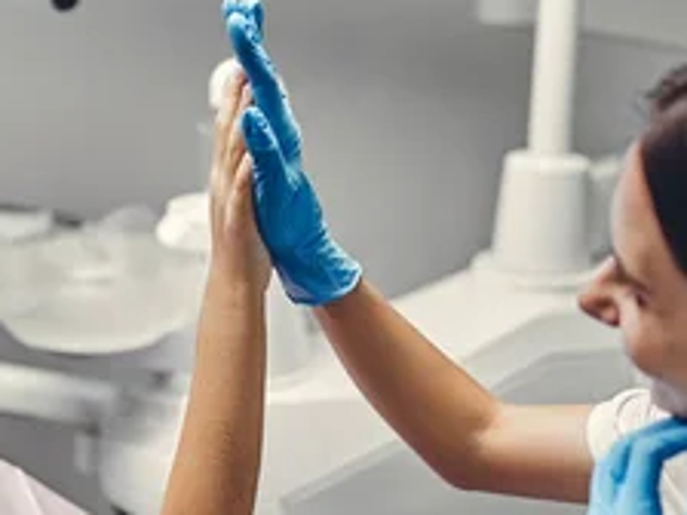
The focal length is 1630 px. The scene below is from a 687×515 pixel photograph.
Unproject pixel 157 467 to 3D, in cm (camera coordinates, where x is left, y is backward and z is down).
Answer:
(19, -170, 22)

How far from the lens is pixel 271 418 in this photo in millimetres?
1634

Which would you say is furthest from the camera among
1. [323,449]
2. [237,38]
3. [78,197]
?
[78,197]

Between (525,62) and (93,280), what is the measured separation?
89 centimetres

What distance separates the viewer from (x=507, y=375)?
174 centimetres

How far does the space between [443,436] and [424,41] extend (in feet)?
3.77

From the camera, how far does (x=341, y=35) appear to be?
2.30 meters

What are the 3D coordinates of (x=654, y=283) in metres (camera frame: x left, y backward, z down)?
(-0.18, -0.96, 0.02)

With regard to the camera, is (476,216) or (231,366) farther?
(476,216)

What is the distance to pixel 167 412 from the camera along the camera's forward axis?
5.65 ft

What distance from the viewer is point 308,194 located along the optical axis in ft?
3.87

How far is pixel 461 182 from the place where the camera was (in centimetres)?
243

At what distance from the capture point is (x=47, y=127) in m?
2.15

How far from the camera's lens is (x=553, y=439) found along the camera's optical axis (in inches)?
50.4

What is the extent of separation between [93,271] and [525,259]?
48 centimetres

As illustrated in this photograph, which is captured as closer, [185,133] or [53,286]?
[53,286]

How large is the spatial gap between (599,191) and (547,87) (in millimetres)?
142

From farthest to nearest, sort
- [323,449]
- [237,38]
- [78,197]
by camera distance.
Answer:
[78,197]
[323,449]
[237,38]

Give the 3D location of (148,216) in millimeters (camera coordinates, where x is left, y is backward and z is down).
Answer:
(232, -1930, -49)

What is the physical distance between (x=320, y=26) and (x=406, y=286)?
0.42m

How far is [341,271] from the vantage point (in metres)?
1.25

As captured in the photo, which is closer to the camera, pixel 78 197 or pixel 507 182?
pixel 507 182

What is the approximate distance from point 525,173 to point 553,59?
5.1 inches
